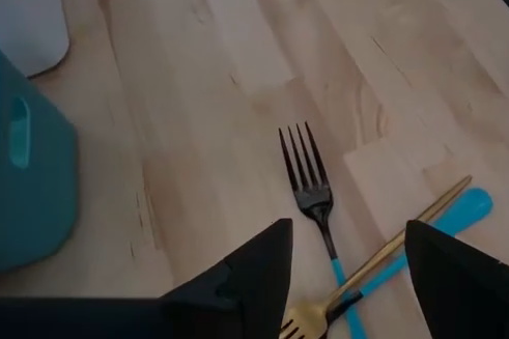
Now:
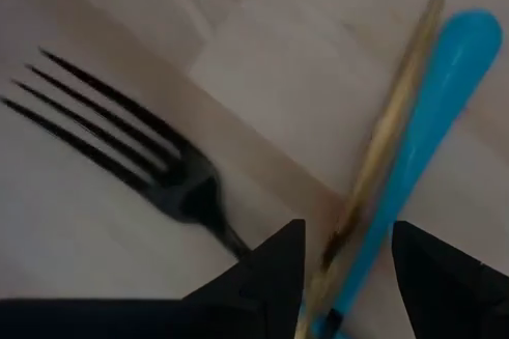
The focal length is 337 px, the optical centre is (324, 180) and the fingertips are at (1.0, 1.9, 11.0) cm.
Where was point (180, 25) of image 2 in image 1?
[351, 136]
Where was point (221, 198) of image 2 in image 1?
[328, 215]
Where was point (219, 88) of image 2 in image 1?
[353, 168]
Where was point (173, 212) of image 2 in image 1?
[303, 210]
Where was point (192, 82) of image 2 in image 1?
[344, 161]
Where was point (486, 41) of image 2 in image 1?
[484, 206]
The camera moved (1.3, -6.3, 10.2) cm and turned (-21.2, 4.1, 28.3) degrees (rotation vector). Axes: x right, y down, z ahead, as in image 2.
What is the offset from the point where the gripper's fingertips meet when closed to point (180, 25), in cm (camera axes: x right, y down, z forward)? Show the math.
In image 1: (351, 136)
Lens distortion: small
Corrected for the turn = (351, 136) rotated by (21.2, -4.1, -28.3) degrees = (269, -1)
Disparity in x = 269 − 180 = 89 px
Pixels from centre = 269 − 324 = -55 px
Depth = (focal length × move right − pixels from centre × move ahead) / disparity = (337 × 1.3 − (-55) × 10.2) / 89 = (438.1 − (-561)) / 89 = 999.1 / 89 = 11.2 cm
Right of the camera = (x − centre x) × depth / focal length = (180 − 324) × 11.2 / 337 = -4.8 cm
Down from the camera = (y − centre y) × depth / focal length = (25 − 180) × 11.2 / 337 = -5.2 cm
From the fingertips = (right, down, depth) − fingertips = (-4.8, -5.2, 11.2) − (1.0, 1.9, 11.0) = (-5.8, -7.1, 0.2) cm
Between the fingers? no
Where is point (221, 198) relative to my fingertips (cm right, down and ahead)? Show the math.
In image 1: (328, 215)
Lens distortion: small
Corrected for the turn = (328, 215) rotated by (21.2, -4.1, -28.3) degrees = (290, 93)
Disparity in y = 93 − 198 = -105 px
Pixels from centre = 93 − 180 = -87 px
Depth = (focal length × move down − pixels from centre × move ahead) / disparity = (337 × (-6.3) − (-87) × 10.2) / (-105) = (-2123.1 − (-887.4)) / (-105) = -1235.7 / (-105) = 11.8 cm
Right of the camera = (x − centre x) × depth / focal length = (221 − 324) × 11.8 / 337 = -3.6 cm
Down from the camera = (y − centre y) × depth / focal length = (198 − 180) × 11.8 / 337 = 0.6 cm
From the fingertips = (right, down, depth) − fingertips = (-3.6, 0.6, 11.8) − (1.0, 1.9, 11.0) = (-4.6, -1.3, 0.8) cm
Between the fingers? maybe
